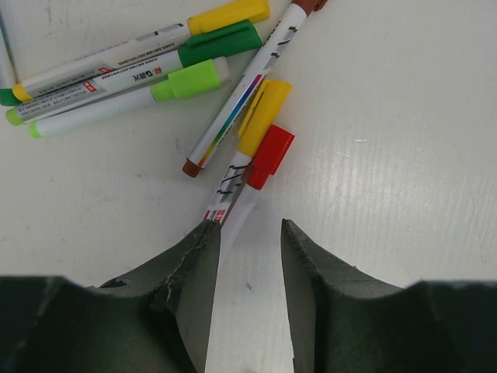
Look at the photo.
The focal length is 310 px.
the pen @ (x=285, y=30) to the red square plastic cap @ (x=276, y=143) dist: 54 mm
